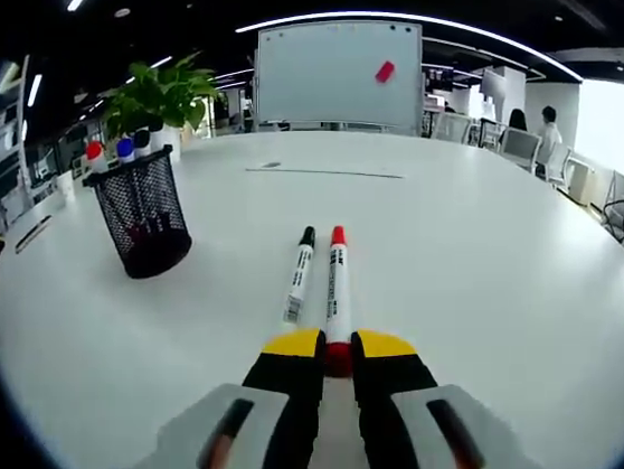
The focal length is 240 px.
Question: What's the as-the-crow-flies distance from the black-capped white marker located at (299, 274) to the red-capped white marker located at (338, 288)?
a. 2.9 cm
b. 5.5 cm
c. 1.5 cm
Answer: a.

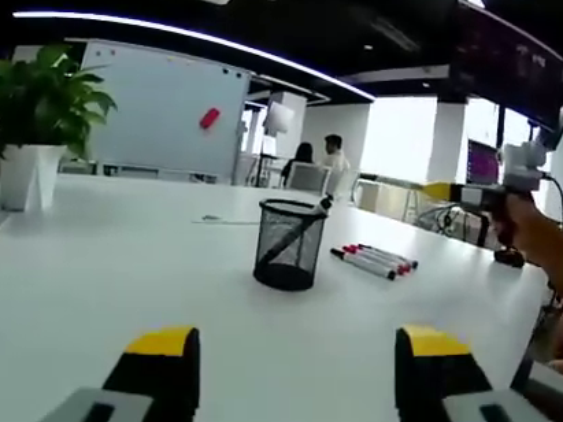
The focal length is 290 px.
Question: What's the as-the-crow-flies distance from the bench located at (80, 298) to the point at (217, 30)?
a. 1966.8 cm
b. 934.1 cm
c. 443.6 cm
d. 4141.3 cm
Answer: c.

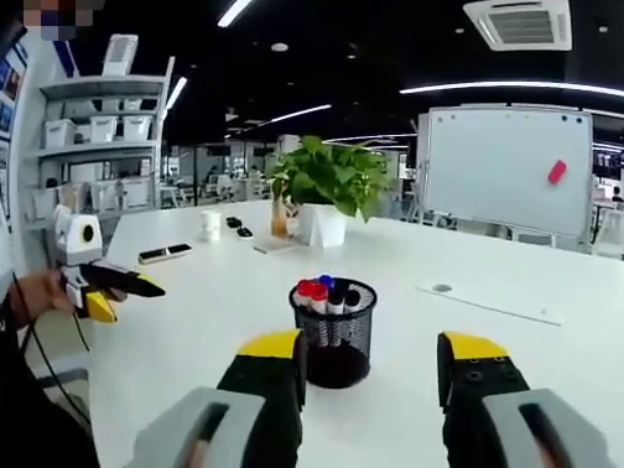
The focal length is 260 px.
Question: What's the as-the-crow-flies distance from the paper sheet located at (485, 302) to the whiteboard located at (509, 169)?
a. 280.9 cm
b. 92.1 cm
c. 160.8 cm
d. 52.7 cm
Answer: b.

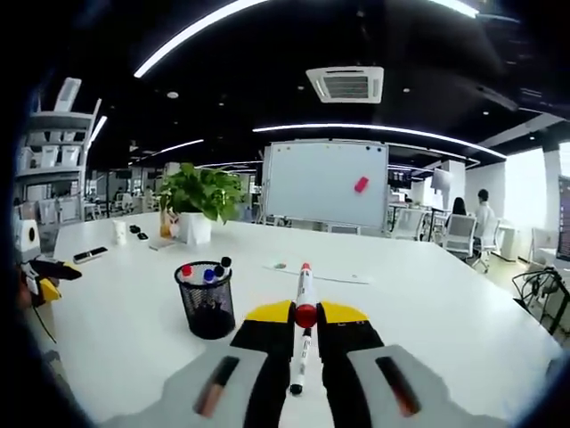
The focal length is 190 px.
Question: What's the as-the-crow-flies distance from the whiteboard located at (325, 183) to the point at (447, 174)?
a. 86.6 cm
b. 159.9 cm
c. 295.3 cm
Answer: c.

